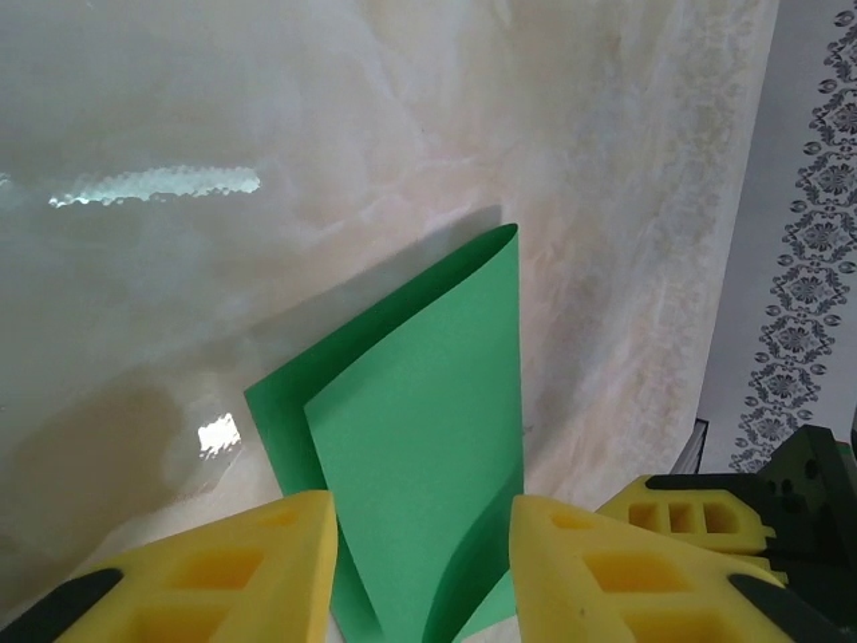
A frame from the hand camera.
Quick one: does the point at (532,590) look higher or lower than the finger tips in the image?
lower
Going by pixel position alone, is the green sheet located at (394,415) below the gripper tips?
no
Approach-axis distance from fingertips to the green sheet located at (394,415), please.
37 mm
